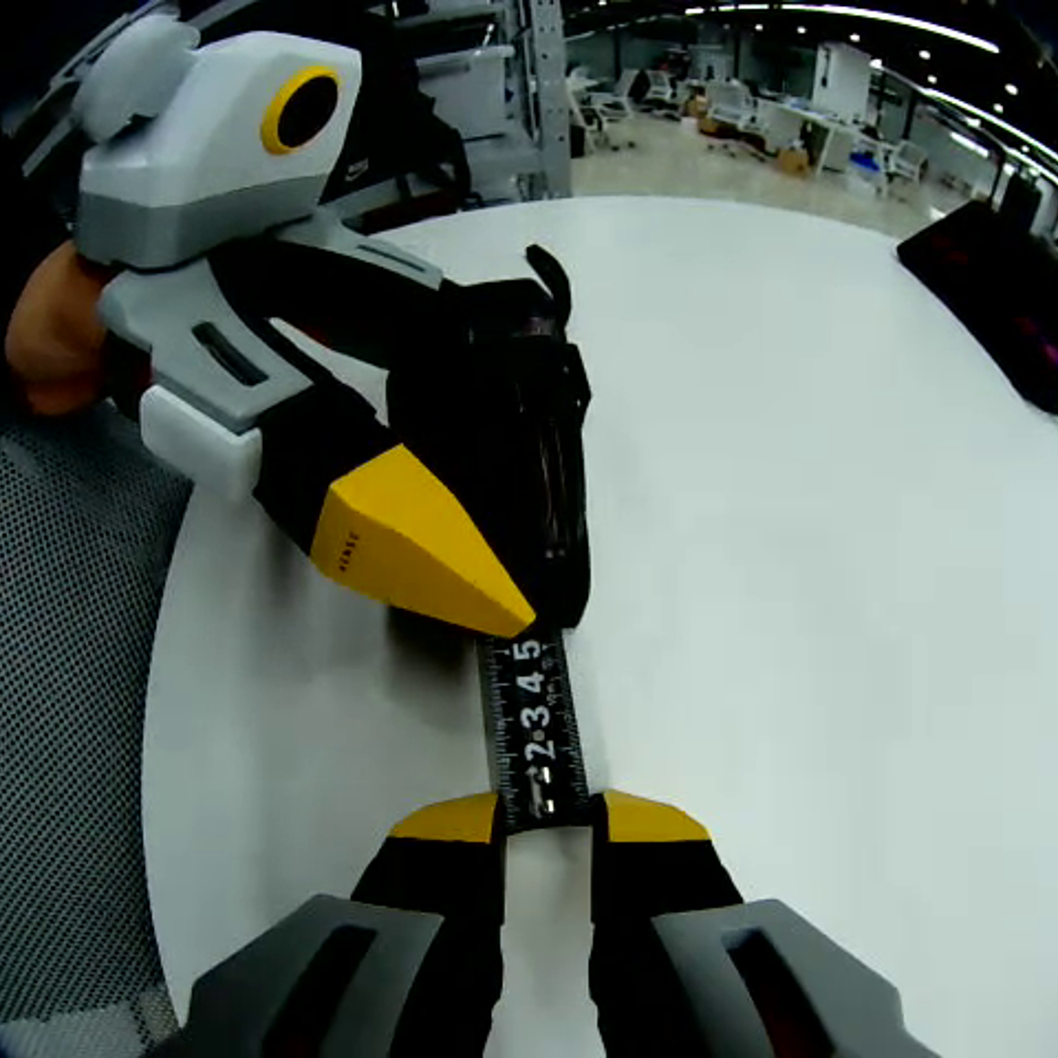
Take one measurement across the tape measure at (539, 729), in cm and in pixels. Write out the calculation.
True size ≈ 2.1 cm
Edge pixels: (489, 738), (576, 724)
Apparent size = √((576 − 489)² + (738 − 724)²) = 88 px
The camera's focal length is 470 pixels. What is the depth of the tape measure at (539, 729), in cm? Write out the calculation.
Distance = focal length × true size ÷ apparent size = 470 × 2.1 ÷ 88 = 11.2 cm
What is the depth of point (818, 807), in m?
0.112
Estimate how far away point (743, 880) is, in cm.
10.5
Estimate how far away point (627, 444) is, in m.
0.176
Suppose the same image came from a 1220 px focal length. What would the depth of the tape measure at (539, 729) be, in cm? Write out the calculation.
Distance = focal length × true size ÷ apparent size = 1220 × 2.1 ÷ 88 = 29.1 cm
